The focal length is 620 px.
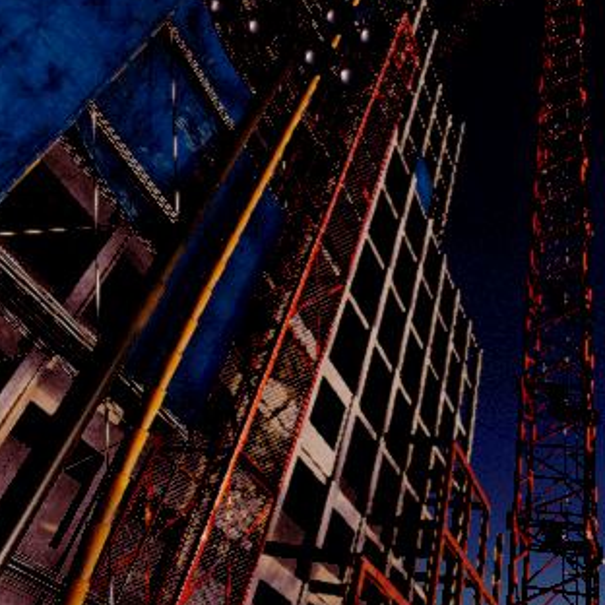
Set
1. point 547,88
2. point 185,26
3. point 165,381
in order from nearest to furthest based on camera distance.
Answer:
point 165,381, point 185,26, point 547,88

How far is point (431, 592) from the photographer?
2852cm

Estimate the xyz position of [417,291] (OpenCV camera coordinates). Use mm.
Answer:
(8094, -937, 42442)

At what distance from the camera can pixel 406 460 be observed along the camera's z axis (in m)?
36.7

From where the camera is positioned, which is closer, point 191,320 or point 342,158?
point 191,320

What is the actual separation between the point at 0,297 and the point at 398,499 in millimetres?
26392

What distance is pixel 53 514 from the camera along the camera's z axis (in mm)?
21713

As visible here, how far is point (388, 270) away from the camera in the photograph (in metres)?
35.1

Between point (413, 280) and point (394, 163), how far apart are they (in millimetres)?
7585

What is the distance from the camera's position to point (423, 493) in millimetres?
39394

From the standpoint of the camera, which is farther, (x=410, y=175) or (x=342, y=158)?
(x=410, y=175)

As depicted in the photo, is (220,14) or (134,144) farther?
(134,144)

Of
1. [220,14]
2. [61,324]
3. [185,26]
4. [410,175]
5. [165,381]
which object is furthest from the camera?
[410,175]

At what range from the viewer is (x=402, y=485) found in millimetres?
36062

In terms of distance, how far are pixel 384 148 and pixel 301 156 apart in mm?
4566

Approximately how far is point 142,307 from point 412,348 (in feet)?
114

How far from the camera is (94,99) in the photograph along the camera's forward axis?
48.3 feet

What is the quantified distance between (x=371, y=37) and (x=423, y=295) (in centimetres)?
3365

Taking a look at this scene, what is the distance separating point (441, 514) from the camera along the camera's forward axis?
30.2 m

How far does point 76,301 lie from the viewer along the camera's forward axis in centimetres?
1674

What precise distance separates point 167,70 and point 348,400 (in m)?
18.3

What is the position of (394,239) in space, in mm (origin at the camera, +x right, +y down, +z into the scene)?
(5588, -3885, 36321)

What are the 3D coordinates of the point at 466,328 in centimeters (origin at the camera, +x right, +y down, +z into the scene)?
(1344, 188, 4992)
